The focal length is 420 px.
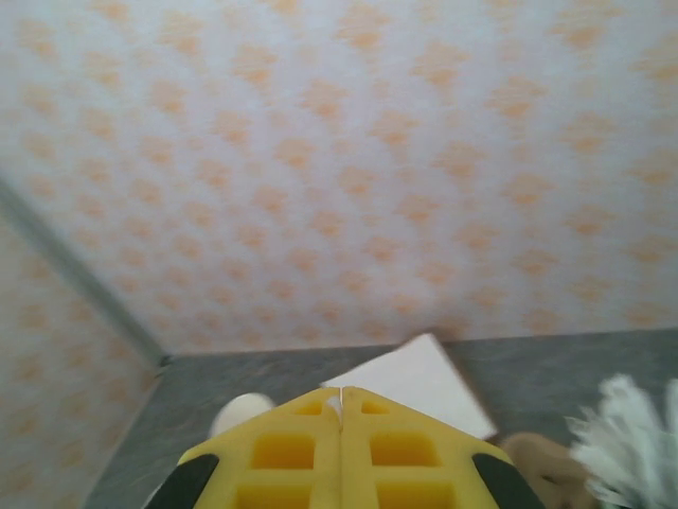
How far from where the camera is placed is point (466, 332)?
28.54 inches

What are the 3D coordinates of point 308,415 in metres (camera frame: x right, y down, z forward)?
(-0.007, 0.031, 0.078)

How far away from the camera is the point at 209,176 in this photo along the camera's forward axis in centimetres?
63.5

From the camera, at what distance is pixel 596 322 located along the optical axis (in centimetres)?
64.4

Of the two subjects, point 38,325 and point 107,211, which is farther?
point 38,325

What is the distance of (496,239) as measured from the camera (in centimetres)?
59.0

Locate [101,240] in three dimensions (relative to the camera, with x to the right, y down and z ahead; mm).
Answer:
(-471, -21, 800)

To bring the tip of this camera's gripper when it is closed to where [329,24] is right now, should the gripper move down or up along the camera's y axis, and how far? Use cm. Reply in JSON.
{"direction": "up", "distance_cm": 28.6}

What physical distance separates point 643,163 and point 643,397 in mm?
268

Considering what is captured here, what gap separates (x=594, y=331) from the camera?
2.151 ft

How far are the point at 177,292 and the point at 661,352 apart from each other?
2.771ft

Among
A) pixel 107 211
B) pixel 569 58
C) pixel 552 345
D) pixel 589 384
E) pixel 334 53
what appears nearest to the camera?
pixel 569 58

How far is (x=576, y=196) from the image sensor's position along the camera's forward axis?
520 mm

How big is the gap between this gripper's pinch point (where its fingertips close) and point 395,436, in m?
0.026

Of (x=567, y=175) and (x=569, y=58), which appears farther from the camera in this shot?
(x=567, y=175)

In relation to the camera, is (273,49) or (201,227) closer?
(273,49)

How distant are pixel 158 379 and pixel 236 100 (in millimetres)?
698

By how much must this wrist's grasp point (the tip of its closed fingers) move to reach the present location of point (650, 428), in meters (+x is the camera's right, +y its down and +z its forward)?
(0.264, 0.118, 0.259)

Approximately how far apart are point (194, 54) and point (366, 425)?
55.5 cm

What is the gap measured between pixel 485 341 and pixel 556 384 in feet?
0.429

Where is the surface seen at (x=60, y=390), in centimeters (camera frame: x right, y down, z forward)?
(-56.0, 27.7, 81.3)

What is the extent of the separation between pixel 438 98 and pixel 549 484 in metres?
0.474

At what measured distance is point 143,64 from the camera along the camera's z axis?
0.538 m

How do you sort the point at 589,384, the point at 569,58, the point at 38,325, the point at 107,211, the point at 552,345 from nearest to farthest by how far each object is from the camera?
1. the point at 569,58
2. the point at 589,384
3. the point at 552,345
4. the point at 107,211
5. the point at 38,325

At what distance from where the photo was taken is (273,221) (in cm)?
66.4

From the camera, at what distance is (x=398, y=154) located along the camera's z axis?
21.26 inches

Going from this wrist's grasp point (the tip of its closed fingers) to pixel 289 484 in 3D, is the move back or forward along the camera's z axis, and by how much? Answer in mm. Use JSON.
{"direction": "back", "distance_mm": 36}
